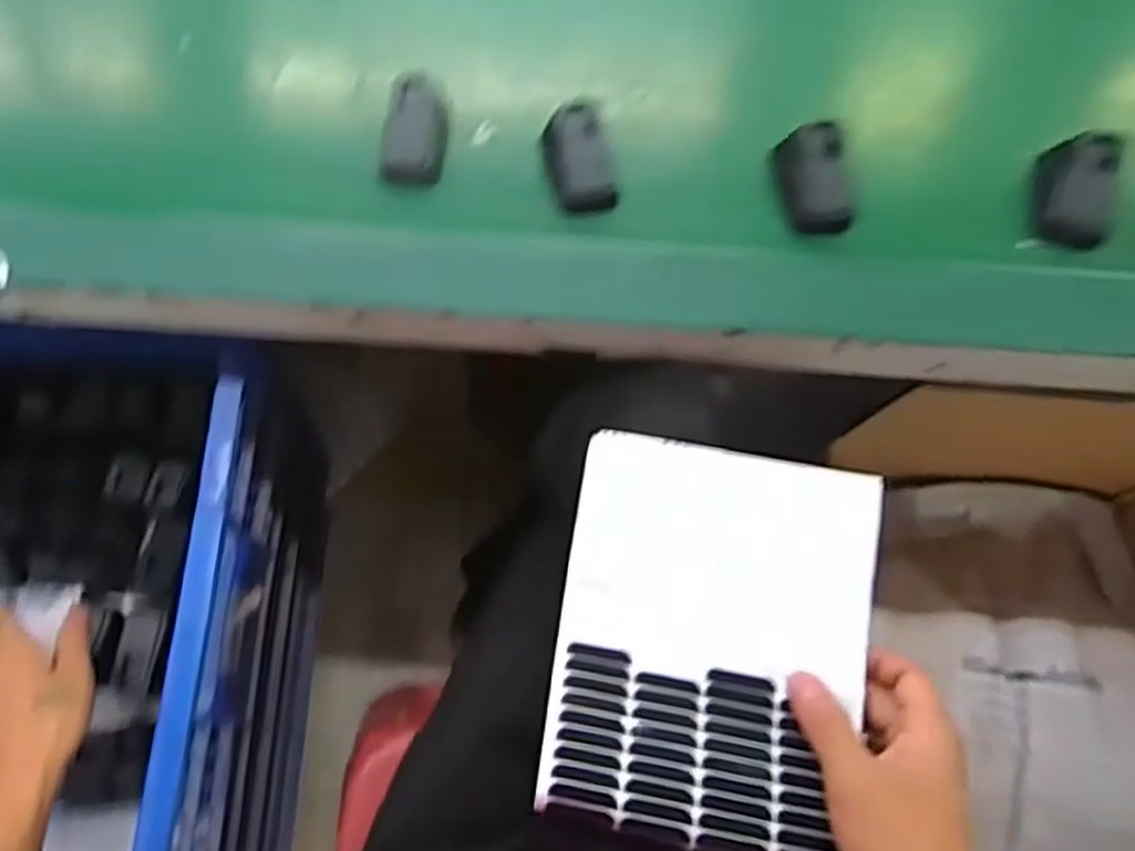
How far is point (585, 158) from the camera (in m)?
0.51
